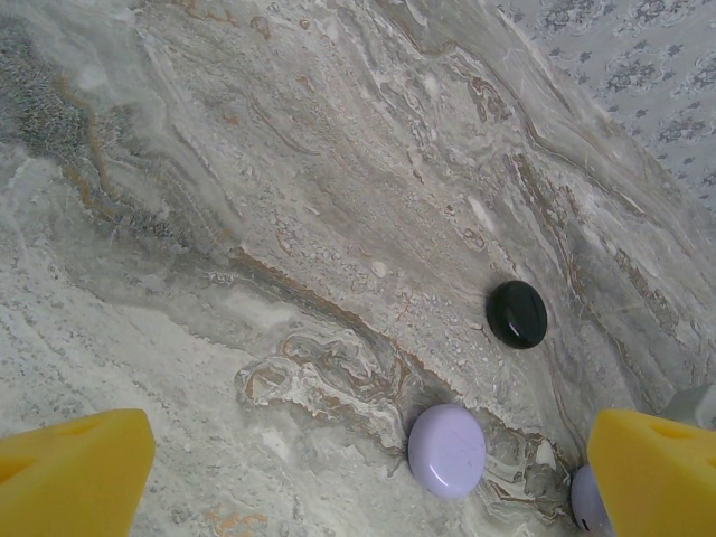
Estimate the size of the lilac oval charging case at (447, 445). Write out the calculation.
True span ≈ 4.8 cm
Edges: (447, 404), (447, 498)
Span in the image = 498 − 404 = 94 px
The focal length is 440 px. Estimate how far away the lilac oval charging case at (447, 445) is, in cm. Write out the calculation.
Depth = focal length × true span ÷ span in the image = 440 × 4.8 ÷ 94 = 22.5 cm
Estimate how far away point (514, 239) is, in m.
0.35
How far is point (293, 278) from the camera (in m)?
0.23
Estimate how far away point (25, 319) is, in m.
0.17
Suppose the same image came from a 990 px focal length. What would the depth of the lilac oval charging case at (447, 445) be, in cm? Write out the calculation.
Depth = focal length × true span ÷ span in the image = 990 × 4.8 ÷ 94 = 50.6 cm
